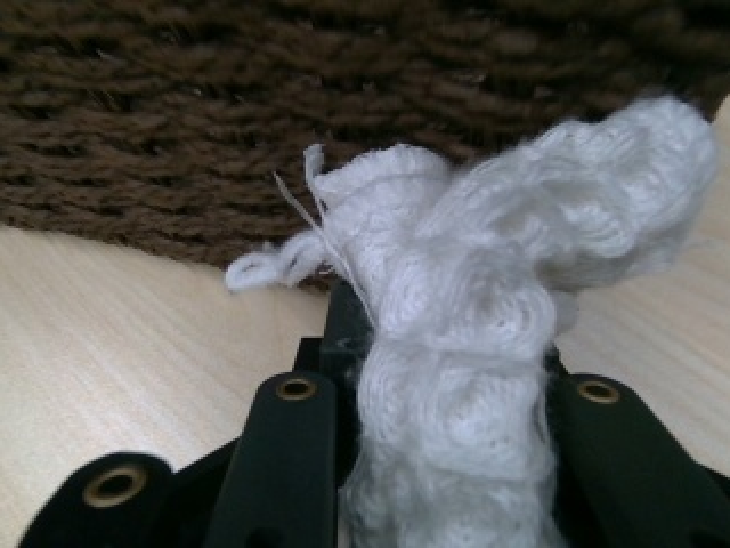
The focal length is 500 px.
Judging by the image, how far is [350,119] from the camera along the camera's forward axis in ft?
0.293

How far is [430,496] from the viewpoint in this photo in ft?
0.206

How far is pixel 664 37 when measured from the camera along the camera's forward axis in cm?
6.7

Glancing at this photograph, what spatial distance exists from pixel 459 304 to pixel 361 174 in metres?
0.027

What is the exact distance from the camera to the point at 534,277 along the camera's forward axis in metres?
0.070

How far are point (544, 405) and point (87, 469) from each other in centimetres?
6.1

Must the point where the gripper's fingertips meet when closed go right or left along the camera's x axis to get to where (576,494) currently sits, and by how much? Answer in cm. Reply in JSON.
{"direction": "right", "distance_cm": 1.7}

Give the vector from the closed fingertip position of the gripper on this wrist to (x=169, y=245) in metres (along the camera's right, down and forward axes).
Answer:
(-0.067, -0.015, 0.034)

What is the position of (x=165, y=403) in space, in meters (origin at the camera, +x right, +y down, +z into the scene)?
(-0.057, 0.037, 0.141)

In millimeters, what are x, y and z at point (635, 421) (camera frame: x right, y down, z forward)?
(36, 20, 66)

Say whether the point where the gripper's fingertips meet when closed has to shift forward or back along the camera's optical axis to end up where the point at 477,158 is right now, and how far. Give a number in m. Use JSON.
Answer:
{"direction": "back", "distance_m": 0.038}

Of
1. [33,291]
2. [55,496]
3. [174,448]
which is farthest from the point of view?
[33,291]

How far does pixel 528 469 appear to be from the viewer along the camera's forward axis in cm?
6.3

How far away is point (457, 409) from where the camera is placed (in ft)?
0.209

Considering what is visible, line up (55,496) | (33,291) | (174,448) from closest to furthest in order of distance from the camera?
(55,496) → (174,448) → (33,291)

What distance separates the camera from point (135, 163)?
11.4cm

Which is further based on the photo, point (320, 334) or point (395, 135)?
point (320, 334)

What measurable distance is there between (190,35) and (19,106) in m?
0.053

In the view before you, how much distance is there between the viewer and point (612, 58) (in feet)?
0.234

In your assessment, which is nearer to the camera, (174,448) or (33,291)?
(174,448)

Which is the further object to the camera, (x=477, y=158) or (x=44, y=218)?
(x=44, y=218)

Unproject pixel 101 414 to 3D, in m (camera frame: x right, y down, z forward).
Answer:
(-0.075, 0.040, 0.140)

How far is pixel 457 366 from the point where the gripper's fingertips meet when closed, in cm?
4.6

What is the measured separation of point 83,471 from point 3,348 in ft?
0.380

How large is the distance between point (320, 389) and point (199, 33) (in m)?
0.059

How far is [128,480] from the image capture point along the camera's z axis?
0.062 meters
